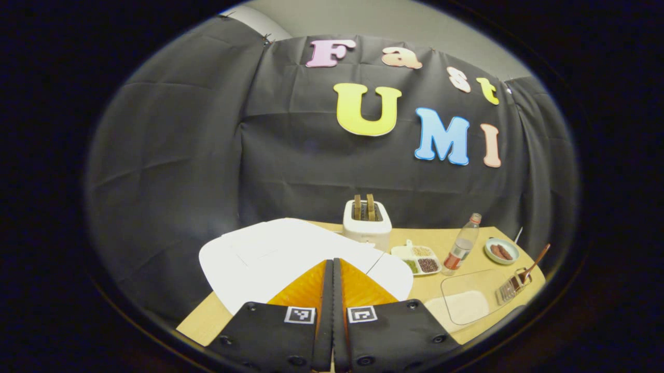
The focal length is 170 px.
### Please determine how far apart the white toaster at (367, 224) and pixel (318, 289) are. Round it. Tell me briefly.
The distance is about 14 inches.

### Which of these is closer to the viewer: pixel (343, 279) or pixel (302, 85)? Tell me briefly.
Pixel (343, 279), I think.

### How far does the white toaster at (367, 224) lie from the point of view of this shot? Round it. Tell me briefly.
17 inches from the camera.

